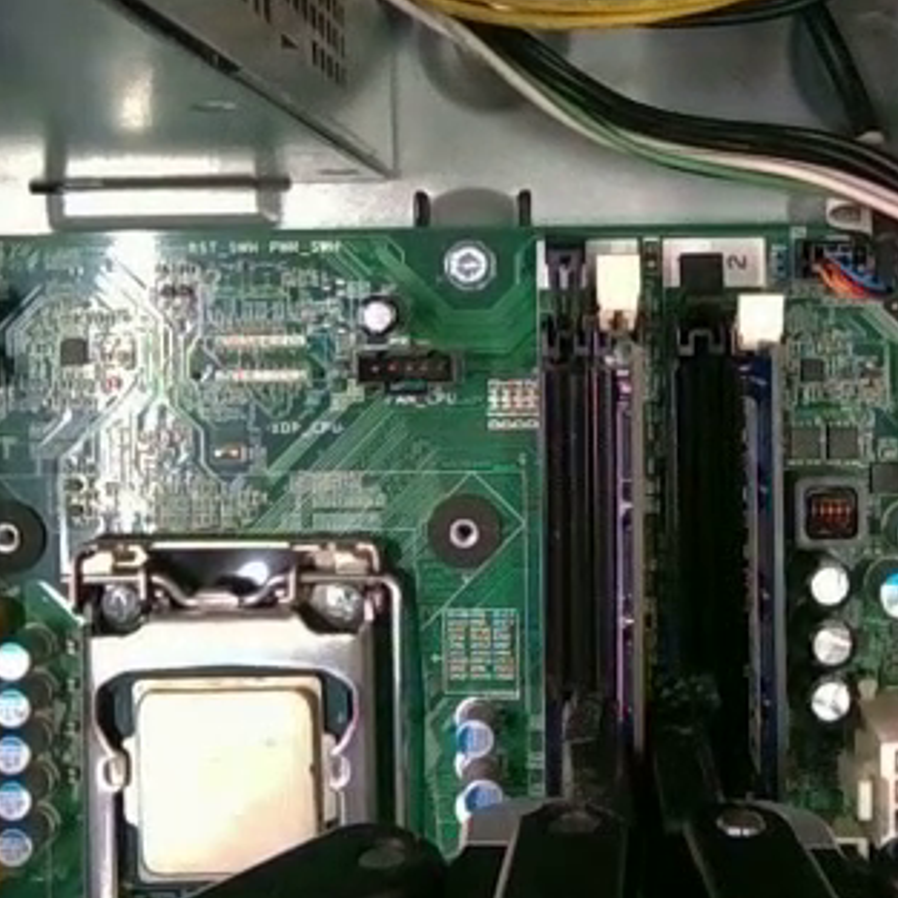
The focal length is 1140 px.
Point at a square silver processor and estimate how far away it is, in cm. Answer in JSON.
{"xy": [225, 790], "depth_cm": 17.9}
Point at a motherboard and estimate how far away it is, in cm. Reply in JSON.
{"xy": [96, 566], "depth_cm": 18.2}
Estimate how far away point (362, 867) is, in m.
0.096
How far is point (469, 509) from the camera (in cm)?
18.3
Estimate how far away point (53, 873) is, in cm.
18.4
